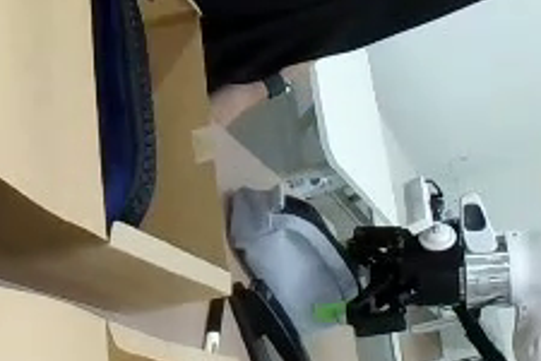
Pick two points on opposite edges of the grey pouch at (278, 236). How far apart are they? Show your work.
Physical size ≈ 16.7 cm
Edge pixels: (240, 191), (333, 302)
Apparent size = √((333 − 240)² + (302 − 191)²) = 145 px
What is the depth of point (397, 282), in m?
0.928
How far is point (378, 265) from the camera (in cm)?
94.2
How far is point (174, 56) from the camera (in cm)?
66.1
